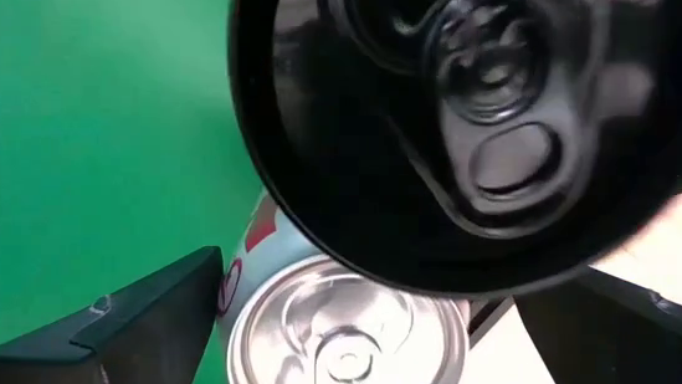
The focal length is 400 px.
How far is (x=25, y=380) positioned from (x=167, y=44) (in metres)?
0.159

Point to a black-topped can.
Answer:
(463,113)

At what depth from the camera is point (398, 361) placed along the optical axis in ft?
0.309

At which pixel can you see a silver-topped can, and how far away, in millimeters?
[345, 337], 90 millimeters

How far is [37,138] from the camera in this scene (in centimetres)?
18.2

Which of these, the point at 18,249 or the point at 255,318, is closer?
the point at 255,318

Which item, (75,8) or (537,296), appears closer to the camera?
(537,296)

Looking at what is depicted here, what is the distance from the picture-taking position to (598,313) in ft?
0.260

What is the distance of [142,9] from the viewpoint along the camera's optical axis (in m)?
0.170

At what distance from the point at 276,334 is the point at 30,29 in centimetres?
17.2

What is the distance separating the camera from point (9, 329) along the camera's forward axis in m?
0.202

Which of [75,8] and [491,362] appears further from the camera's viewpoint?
[491,362]

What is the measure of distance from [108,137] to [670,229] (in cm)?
31.2

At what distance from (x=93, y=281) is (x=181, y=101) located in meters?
0.106

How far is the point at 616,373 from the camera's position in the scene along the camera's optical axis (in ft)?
0.247

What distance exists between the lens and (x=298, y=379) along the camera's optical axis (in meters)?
0.093

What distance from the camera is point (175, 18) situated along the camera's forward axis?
0.564ft

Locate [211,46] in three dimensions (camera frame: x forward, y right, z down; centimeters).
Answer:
(17.9, -5.7, -6.5)

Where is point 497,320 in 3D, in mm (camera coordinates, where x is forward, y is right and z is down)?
(246, 96, 78)
